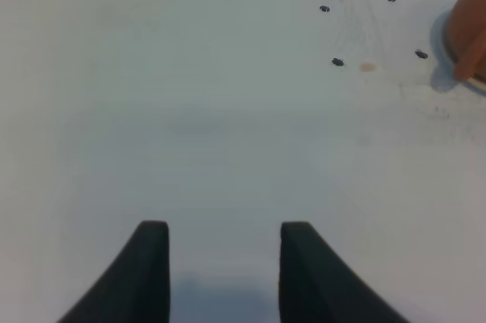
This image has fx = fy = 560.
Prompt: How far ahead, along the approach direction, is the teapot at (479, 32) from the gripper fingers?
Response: 12.0 inches

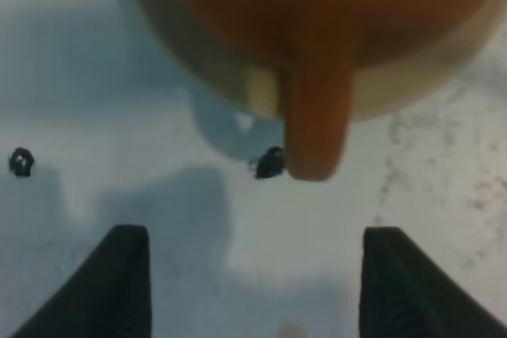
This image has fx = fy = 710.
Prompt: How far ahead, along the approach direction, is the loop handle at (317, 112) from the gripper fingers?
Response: 1.2 inches

